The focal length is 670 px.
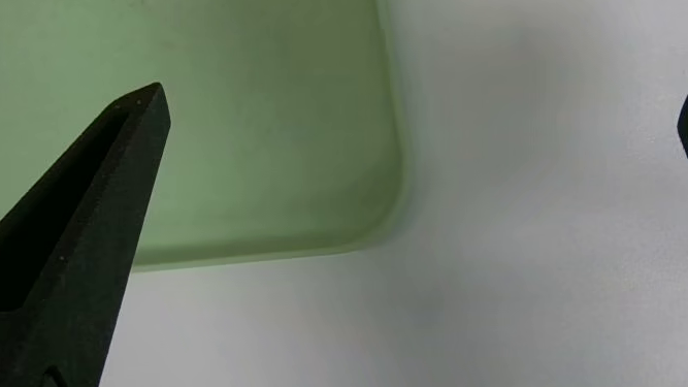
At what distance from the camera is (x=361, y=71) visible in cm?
25.5

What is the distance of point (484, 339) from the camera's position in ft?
0.84

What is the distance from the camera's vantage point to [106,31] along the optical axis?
0.956 ft

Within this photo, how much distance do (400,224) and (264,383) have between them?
0.10 m

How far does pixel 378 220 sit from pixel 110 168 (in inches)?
6.85

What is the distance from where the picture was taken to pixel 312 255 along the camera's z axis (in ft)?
0.90

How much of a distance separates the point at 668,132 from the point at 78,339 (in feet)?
0.66

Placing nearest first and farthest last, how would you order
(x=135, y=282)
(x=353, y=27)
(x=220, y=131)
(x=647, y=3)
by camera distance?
(x=647, y=3) < (x=353, y=27) < (x=220, y=131) < (x=135, y=282)

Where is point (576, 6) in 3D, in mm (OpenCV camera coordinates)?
(81, -65, 225)

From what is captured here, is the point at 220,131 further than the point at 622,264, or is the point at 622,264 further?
the point at 220,131

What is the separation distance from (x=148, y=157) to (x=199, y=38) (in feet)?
0.58

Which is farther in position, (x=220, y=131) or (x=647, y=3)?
(x=220, y=131)

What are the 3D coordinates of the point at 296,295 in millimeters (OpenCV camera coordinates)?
(-19, 42, 282)

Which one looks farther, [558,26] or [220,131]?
[220,131]

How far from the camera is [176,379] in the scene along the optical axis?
1.021 ft

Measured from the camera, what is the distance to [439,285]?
0.26 meters

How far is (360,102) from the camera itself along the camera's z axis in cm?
25.8

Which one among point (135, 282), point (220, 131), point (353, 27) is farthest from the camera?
point (135, 282)

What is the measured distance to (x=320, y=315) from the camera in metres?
0.28

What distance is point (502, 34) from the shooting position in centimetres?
23.5

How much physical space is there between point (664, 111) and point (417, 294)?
11.2 centimetres

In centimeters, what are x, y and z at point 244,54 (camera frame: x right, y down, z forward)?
(-4.0, -5.7, 27.1)

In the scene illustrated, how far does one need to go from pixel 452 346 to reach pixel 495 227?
0.05 m
